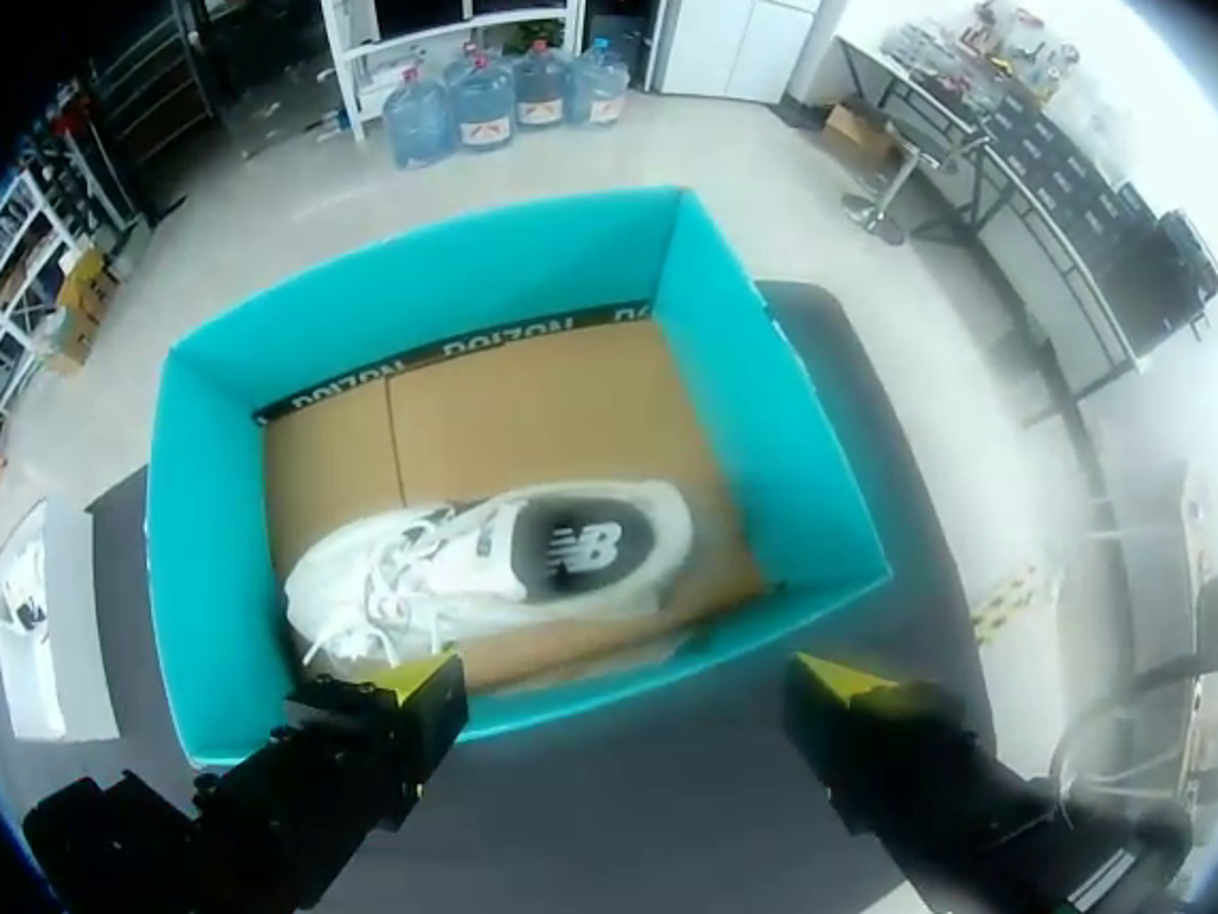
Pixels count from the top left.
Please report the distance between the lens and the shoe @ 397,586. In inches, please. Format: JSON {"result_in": 9.2}
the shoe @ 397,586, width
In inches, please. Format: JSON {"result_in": 2.8}
